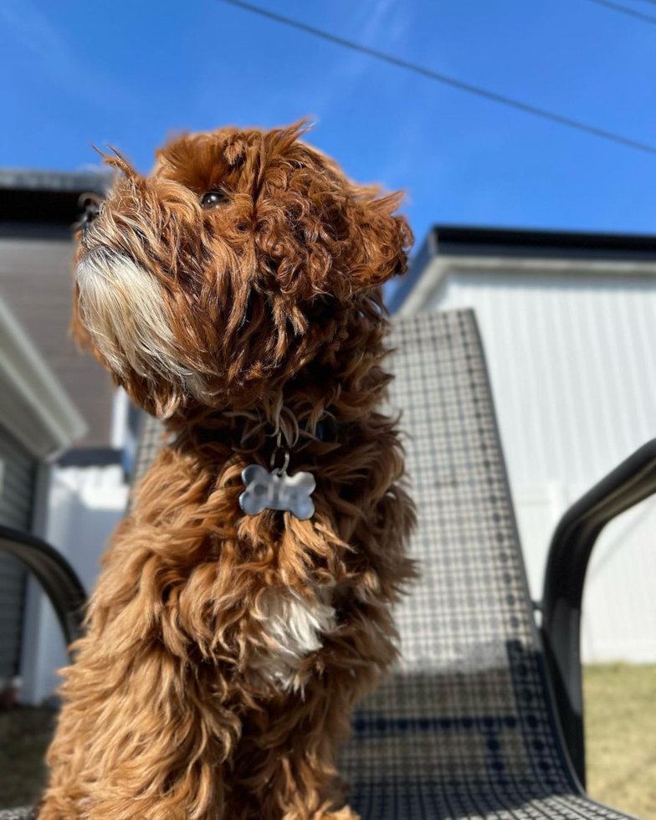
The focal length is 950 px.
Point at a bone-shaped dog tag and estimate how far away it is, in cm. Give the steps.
Position in the image: (277, 492)
Edge pixels: (246, 487), (311, 499)
Span in the image = √((311 - 246)² + (499 - 487)²) = 66 px
Actual span ≈ 3.5 cm
Depth = focal length × actual span / span in the image = 950 × 3.5 / 66 = 50.4 cm
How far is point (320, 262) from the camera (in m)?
0.478
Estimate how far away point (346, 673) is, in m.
0.528
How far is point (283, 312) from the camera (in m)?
0.481
